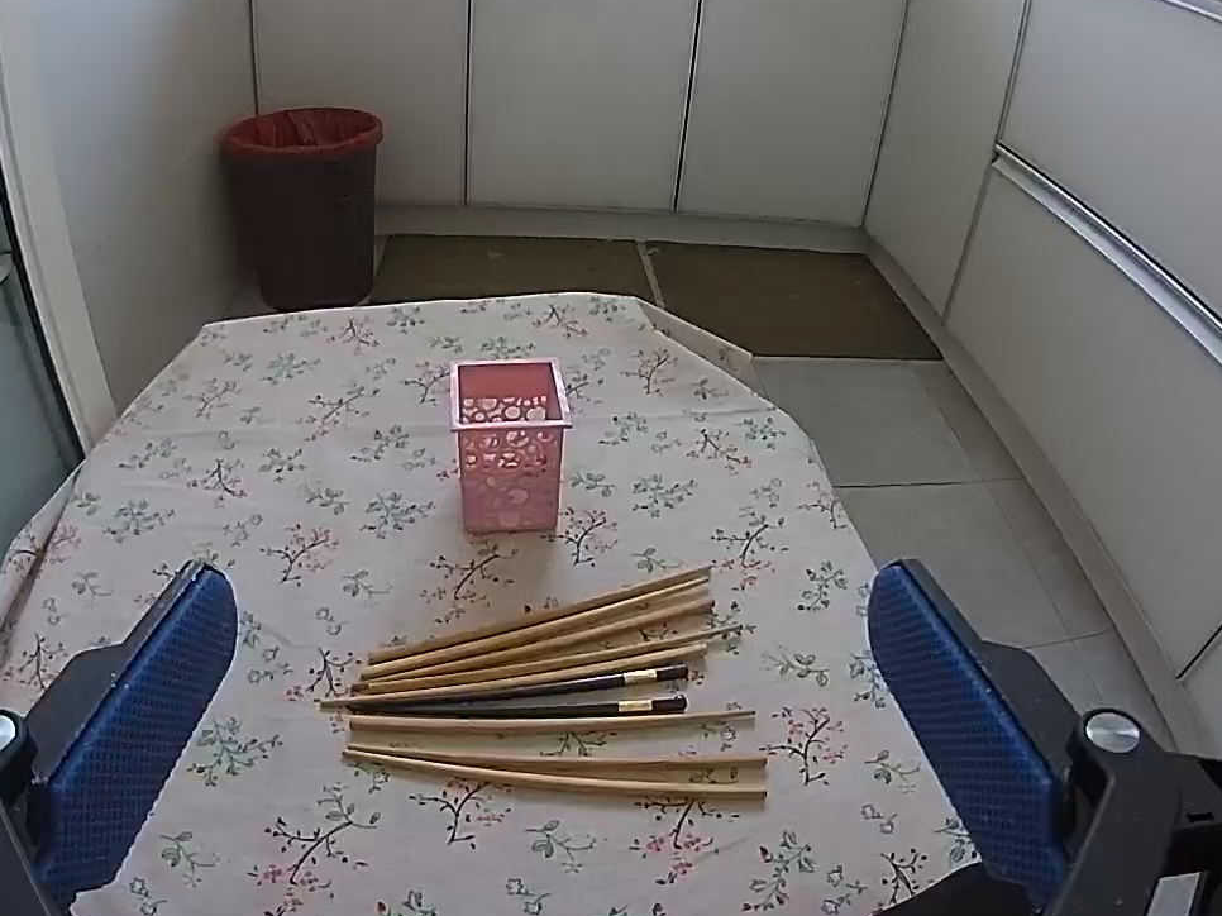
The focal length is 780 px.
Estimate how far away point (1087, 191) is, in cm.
81.6
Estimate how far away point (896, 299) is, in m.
1.43
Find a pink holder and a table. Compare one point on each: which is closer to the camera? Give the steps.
Pink holder: pixel (510, 445), depth ≈ 50.4 cm
Table: pixel (432, 907), depth ≈ 31.7 cm
Compare the depths: 31.7 < 50.4
Answer: table
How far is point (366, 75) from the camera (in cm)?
131.4
